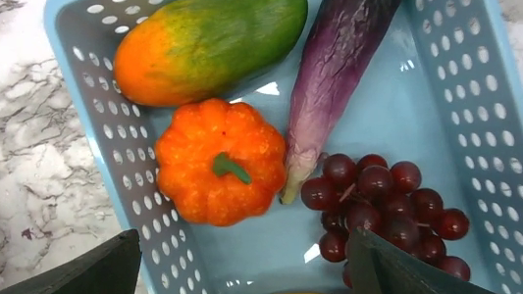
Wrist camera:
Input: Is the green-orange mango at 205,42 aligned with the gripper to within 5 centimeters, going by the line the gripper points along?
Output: Yes
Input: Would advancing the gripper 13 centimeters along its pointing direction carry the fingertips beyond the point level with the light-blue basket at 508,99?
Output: Yes
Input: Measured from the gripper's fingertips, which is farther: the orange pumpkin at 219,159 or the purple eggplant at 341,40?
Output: The purple eggplant
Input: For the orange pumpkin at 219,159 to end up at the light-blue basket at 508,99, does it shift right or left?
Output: Right
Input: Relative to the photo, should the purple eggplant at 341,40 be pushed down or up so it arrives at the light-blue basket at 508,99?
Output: Down
